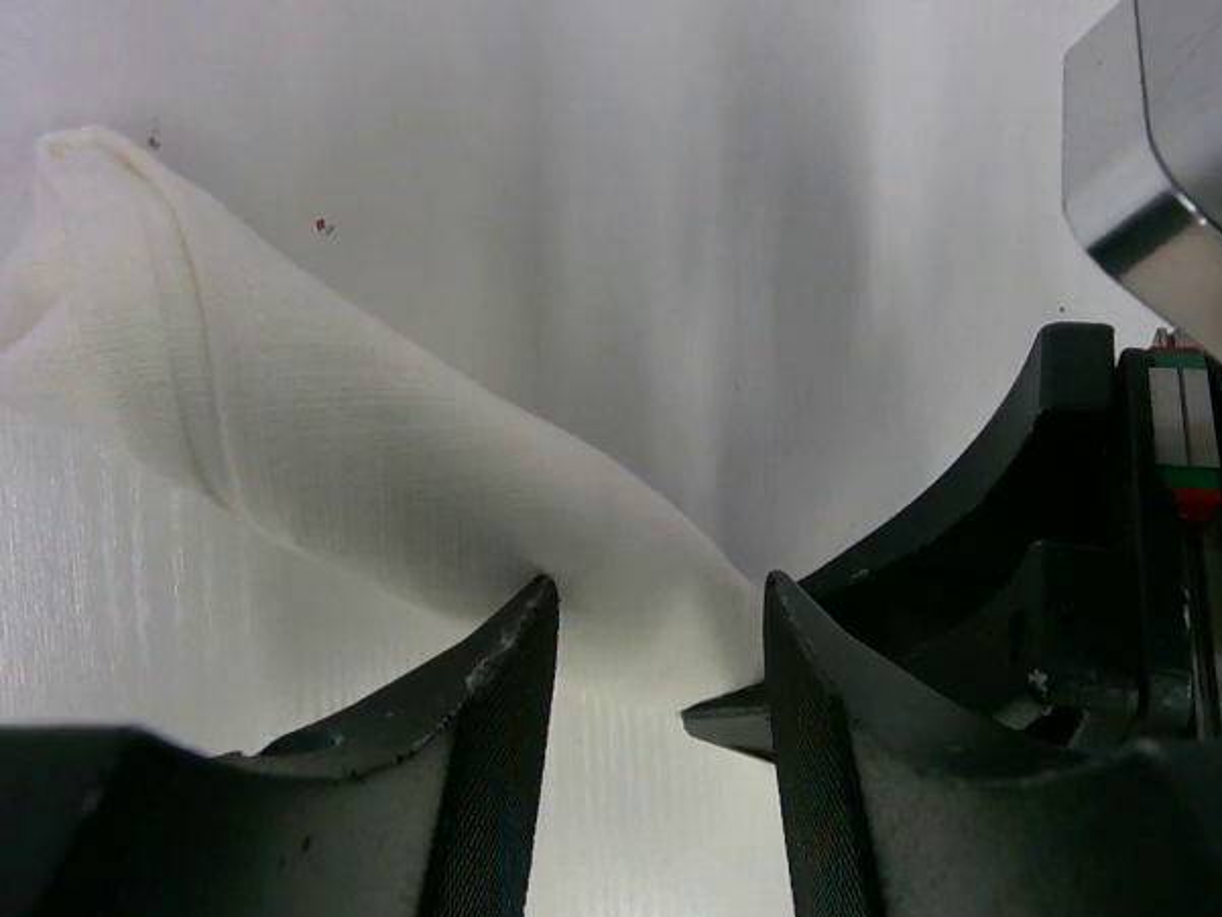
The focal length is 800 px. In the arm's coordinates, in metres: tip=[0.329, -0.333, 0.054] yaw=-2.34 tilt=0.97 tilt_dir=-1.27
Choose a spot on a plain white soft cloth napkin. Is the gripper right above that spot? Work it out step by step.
Plain white soft cloth napkin: at (159, 330)
Going straight down, the gripper lands at: (612, 579)
Error right in the image: about -0.076 m
Error up in the image: about 0.046 m
Image right, in the arm's axes = (cos(yaw), sin(yaw)) = (cos(-2.34), sin(-2.34)) = (-0.696, -0.718)
Image up, in the arm's axes = (-sin(yaw), cos(yaw)) = (0.718, -0.696)
Move = error right * image right + error up * image up = -0.076 * (-0.696, -0.718) + 0.046 * (0.718, -0.696) = (0.086, 0.023) m
Goal = tip + move = (0.329, -0.333) + (0.086, 0.023) = (0.415, -0.310) m
Length of the move = sqrt(0.086^2 + 0.023^2) = 0.089 m
Lined up (within 0.02 m)? 0.089 >= 0.02, so no
